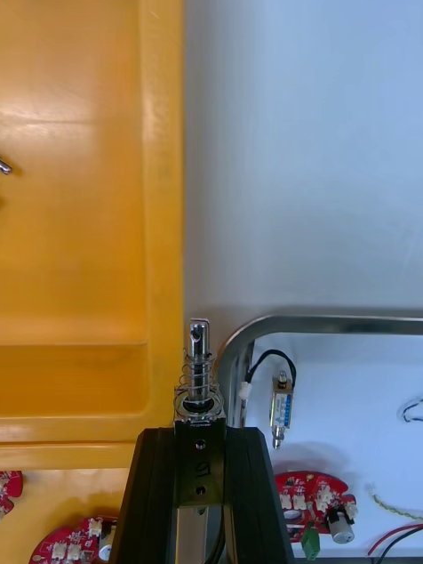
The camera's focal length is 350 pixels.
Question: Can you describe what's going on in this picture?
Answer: A dark gripper reaches in from the bottom, with a shiny metal rod and a coiled spring at its tip. On the left is a yellow-orange plastic tray, and at the lower right is a metal-rimmed tray holding a small metal device with a black wire and a red circuit board. More red circuit boards sit at the lower left, and the rest of the surface is pale and mostly empty.

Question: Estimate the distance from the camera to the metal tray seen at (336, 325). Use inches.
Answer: It's 8.1 inches away.

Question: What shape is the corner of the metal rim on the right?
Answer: Rounded.

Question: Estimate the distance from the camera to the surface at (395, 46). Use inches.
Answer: Its depth is about 7.6 inches.

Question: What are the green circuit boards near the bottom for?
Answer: The circuit boards are red, not green; their purpose isn't clear.

